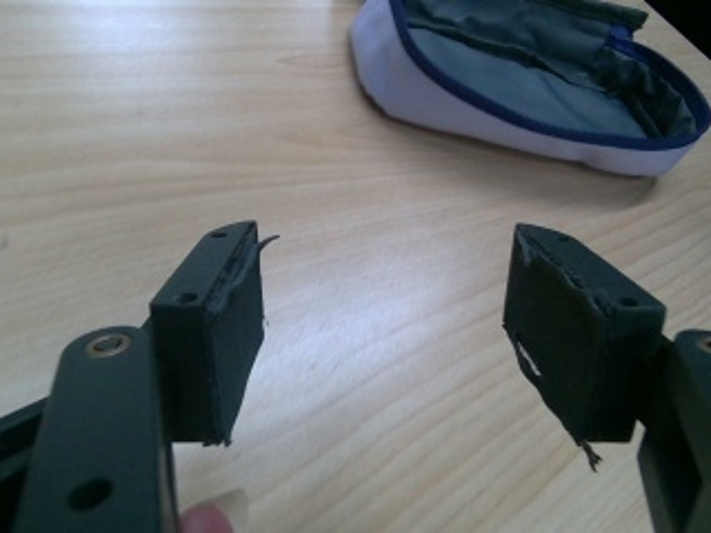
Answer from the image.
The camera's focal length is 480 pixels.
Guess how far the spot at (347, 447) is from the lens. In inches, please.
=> 6.3
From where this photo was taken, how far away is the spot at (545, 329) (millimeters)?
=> 92
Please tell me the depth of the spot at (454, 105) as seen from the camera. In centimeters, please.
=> 23.3
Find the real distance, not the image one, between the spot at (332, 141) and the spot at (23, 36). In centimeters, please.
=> 14.2
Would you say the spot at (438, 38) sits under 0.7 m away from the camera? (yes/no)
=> yes
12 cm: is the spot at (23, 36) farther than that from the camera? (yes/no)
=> yes
